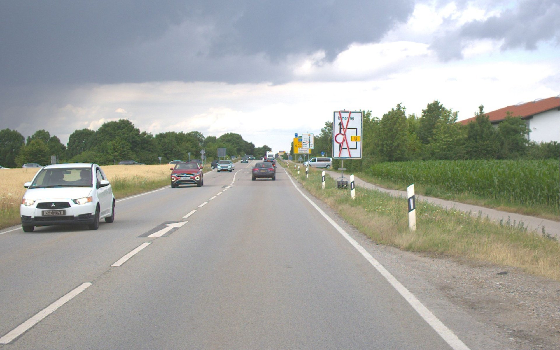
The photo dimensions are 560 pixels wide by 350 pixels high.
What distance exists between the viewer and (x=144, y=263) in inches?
569

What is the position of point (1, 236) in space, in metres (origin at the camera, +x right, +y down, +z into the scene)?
(-5.90, 1.37, 21.32)

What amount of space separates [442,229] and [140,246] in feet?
17.3

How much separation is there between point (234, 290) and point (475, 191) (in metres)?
30.0

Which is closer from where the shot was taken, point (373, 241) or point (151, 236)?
point (373, 241)

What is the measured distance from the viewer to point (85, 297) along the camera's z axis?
11.0m

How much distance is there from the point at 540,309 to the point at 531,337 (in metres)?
1.33

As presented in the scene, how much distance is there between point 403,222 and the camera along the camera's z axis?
1951cm

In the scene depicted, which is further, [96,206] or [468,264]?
[96,206]

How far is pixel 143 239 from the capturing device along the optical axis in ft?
62.2

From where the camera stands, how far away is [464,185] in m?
48.1

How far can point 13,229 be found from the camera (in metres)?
23.3

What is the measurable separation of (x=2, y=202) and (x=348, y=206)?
10.2 metres

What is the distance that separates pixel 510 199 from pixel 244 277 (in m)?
28.4

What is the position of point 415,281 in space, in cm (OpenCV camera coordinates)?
(171, 136, 1243)

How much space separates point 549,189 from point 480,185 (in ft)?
37.2

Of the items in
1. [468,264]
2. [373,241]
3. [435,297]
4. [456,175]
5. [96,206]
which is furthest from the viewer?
[456,175]

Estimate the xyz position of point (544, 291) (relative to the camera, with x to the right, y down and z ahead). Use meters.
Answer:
(2.94, 1.32, 11.02)

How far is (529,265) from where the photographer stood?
13.0 m

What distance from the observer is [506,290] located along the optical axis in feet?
37.1

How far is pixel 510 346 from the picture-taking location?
815 cm

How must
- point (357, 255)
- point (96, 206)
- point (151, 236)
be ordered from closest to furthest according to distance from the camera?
point (357, 255) < point (151, 236) < point (96, 206)

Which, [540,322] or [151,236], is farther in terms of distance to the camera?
[151,236]
